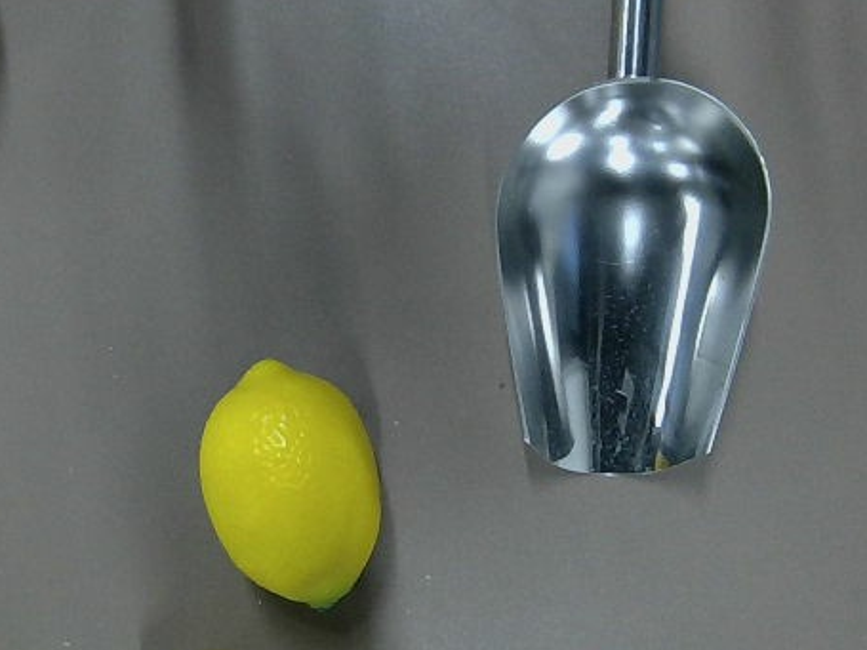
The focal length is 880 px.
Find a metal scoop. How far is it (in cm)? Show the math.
Pixel: (635, 189)
Opposite edges: (500, 195), (768, 195)
Size in the image = 768 - 500 = 268 px
Actual size ~ 9.5 cm
Depth = focal length * actual size / size in the image = 880 * 9.5 / 268 = 31.2 cm
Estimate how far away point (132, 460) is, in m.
0.371
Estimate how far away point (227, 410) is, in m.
0.316
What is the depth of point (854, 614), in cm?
34.0
